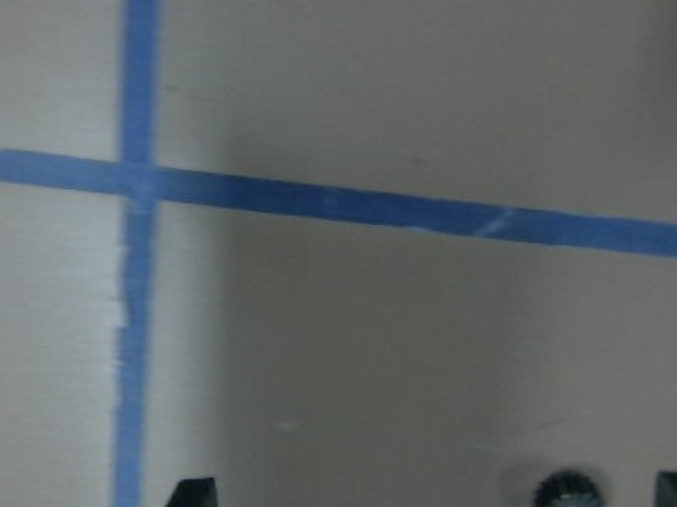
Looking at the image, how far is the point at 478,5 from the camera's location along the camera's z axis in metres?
0.187

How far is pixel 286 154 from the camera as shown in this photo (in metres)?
0.204

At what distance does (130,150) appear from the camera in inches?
8.17

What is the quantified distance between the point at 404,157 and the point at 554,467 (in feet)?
0.359

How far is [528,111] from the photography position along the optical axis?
194 millimetres

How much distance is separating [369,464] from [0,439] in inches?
4.74

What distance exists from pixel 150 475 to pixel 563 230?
0.502 feet

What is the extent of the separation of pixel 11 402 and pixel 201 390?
0.062m

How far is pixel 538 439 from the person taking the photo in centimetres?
22.2

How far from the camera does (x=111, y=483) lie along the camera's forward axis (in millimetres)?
242

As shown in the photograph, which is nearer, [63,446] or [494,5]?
[494,5]

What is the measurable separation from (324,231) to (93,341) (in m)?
0.081

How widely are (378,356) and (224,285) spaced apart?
0.169ft

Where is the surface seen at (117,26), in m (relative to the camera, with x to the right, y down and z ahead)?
(-0.060, -0.062, 0.198)

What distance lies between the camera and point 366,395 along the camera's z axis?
22.3cm

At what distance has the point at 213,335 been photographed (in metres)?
0.222

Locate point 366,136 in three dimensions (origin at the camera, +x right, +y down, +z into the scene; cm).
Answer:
(0.8, -3.3, 20.0)

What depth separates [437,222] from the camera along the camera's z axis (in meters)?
0.205

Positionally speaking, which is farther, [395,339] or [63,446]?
[63,446]

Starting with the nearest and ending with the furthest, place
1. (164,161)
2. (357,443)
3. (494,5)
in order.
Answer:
(494,5) < (164,161) < (357,443)

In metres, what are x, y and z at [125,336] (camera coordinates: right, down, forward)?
(-0.065, 0.026, 0.225)

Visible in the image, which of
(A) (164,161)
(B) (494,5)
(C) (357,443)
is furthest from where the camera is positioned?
(C) (357,443)
